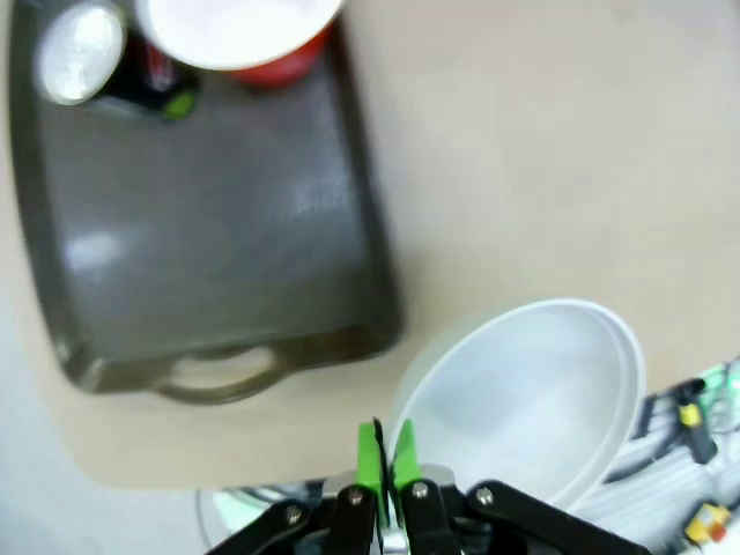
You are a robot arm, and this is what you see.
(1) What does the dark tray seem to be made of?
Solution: Metal
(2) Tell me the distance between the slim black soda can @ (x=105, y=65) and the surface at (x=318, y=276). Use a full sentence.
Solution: The distance from the slim black soda can @ (x=105, y=65) to the surface at (x=318, y=276) is 7.3 inches.
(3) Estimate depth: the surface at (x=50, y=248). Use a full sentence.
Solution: The estimated depth of the surface at (x=50, y=248) from the camera is 9.6 inches.
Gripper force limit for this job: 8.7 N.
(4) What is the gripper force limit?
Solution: 8.7 N
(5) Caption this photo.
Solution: Gripper at a white bowl beside a tray
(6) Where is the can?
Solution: The can is on the dark tray, next to a red bowl with a white inside.
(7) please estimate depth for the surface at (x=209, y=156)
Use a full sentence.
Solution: The z-distance from the camera to the surface at (x=209, y=156) is 9.7 inches.
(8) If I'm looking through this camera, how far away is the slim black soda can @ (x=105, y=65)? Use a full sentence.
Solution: From the look of it, the slim black soda can @ (x=105, y=65) is 5.2 inches from the camera.
